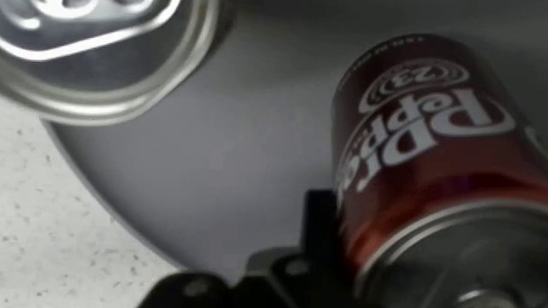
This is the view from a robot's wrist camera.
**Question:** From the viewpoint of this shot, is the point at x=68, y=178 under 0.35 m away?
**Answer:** yes

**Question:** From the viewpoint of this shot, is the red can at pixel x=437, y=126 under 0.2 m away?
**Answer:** yes

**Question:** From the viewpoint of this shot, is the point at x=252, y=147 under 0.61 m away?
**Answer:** yes

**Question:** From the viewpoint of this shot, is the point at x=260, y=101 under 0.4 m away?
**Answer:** yes

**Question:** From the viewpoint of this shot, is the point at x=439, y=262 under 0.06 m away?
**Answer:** no

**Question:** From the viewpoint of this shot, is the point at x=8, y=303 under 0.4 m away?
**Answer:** yes

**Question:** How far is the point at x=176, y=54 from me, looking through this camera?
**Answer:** ~0.119 m

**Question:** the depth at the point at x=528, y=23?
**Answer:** ~0.217 m

